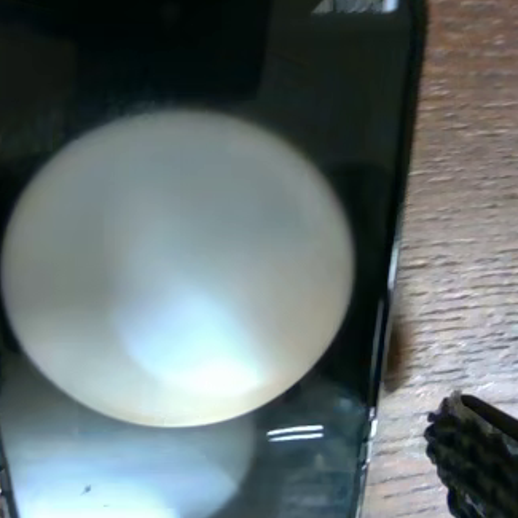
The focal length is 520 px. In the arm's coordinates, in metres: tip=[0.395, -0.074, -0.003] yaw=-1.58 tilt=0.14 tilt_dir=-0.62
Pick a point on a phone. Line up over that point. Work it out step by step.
Phone: pixel (62, 43)
Where the gripper would land: (201, 418)
Gap right in the picture ≈ -0.020 m
Gap up in the picture ≈ 0.064 m
Picture right, in the arm's axes = (cos(yaw), sin(yaw)) = (cos(-1.58), sin(-1.58)) = (-0.009, -1.000)
Picture up, in the arm's axes = (-sin(yaw), cos(yaw)) = (1.000, -0.009)
Move = gap right × picture right + gap up × picture up = -0.020 × (-0.009, -1.000) + 0.064 × (1.000, -0.009) = (0.064, 0.019) m
New position = tip + move = (0.395, -0.074) + (0.064, 0.019) = (0.459, -0.055) m
Length of the move = √(0.064² + 0.019²) = 0.067 m
Lined up before the move (within 0.02 m)? 0.067 ≥ 0.02, so no
